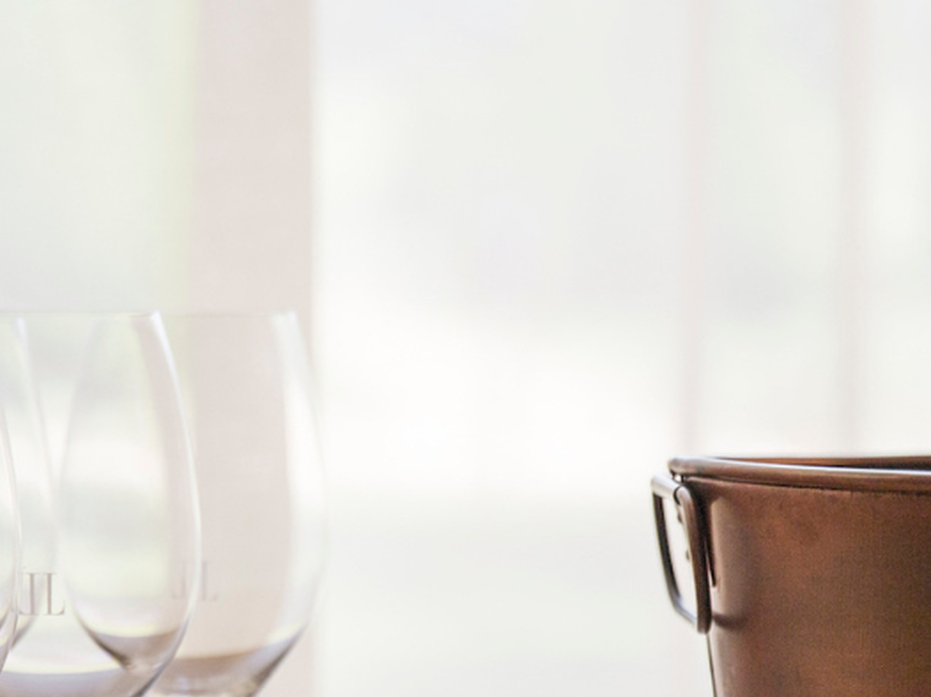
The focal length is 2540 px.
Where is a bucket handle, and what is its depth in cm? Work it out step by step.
Position in the image: (692, 552)
Endpoints: (666, 473), (700, 632)
Size in pixels = sqrt((700 - 666)^2 + (632 - 473)^2) = 163 px
Physical size: about 4.9 cm
Distance = focal length * physical size / size in pixels = 2540 * 4.9 / 163 = 76.4 cm
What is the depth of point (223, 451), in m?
0.792
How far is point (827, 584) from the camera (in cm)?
71.8
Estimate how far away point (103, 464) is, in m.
0.760
